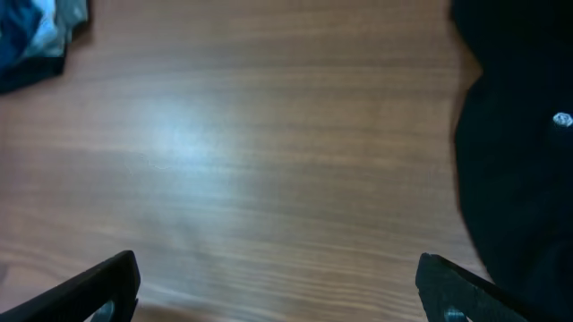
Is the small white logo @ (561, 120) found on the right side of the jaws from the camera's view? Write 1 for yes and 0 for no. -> 1
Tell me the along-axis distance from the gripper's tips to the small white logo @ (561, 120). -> 28 centimetres
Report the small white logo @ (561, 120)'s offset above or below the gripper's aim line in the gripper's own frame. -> 3 centimetres down
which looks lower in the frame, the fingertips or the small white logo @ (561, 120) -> the fingertips
